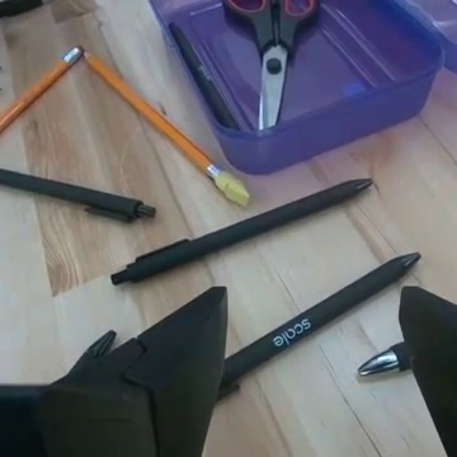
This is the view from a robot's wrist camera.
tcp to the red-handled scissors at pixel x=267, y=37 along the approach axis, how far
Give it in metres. 0.228 m.
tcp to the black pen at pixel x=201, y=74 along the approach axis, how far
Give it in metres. 0.204 m.
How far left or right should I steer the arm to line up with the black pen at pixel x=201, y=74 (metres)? Left 0.063 m.
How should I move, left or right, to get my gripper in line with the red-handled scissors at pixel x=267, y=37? Left.
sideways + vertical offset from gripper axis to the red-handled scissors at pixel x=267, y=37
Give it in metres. Left 0.019 m, then up 0.082 m.
